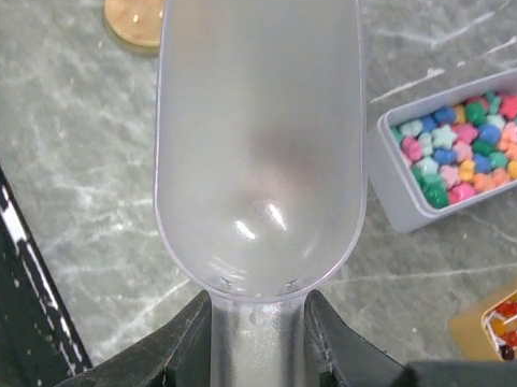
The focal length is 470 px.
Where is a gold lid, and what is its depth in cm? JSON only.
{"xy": [128, 11], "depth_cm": 43.0}
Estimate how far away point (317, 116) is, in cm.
13.5
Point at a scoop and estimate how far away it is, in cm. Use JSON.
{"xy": [260, 180], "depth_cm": 13.3}
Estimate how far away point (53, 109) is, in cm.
39.9
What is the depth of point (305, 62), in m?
0.134
